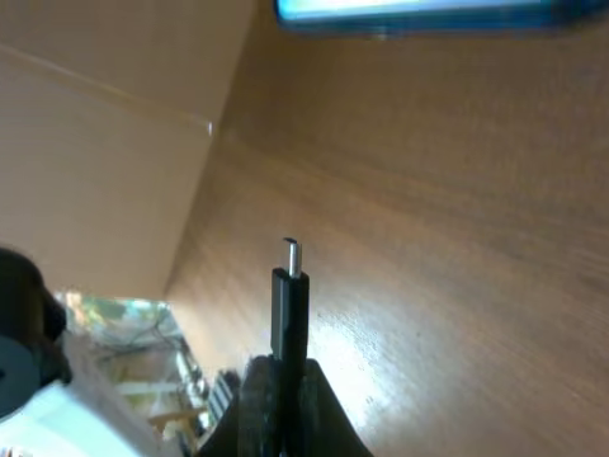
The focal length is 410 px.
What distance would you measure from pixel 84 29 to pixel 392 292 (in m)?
0.654

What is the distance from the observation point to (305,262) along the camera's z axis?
0.520 meters

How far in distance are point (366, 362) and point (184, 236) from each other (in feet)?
1.847

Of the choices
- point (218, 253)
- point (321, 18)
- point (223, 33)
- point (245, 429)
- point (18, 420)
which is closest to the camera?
point (245, 429)

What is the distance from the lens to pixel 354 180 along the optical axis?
478 millimetres

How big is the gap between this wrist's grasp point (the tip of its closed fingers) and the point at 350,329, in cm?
35.1

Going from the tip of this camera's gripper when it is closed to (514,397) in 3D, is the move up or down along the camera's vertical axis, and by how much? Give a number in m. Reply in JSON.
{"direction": "down", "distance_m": 0.087}

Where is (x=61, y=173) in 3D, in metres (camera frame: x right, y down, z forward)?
(-0.437, -0.099, 0.724)

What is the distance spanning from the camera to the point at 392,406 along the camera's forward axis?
376 millimetres

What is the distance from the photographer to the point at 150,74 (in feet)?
2.428

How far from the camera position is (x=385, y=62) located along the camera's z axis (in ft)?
1.565

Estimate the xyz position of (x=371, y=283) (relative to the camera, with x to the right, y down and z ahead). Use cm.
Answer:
(6.8, 5.7, 42.7)

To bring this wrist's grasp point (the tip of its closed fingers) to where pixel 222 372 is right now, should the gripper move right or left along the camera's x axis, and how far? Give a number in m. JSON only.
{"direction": "left", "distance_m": 0.121}

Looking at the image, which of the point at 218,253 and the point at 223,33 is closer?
the point at 218,253

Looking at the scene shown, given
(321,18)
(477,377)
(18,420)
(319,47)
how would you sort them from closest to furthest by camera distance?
(321,18), (18,420), (477,377), (319,47)

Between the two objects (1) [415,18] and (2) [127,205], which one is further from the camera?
(2) [127,205]

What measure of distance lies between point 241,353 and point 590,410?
1.428ft

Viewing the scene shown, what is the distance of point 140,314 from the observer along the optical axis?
2535mm

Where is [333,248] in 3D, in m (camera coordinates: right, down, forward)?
(0.033, 0.023, 0.485)

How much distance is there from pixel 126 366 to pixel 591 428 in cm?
254.4

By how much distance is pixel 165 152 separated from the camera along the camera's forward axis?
80.5 cm

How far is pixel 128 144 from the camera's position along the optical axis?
30.11 inches

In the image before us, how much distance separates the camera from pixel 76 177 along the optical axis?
0.739 m

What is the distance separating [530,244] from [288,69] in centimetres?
47.7

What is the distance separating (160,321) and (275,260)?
7.349ft

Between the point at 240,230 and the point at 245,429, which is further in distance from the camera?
the point at 240,230

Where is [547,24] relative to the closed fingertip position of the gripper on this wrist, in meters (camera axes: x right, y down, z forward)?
(0.032, -0.059, -0.045)
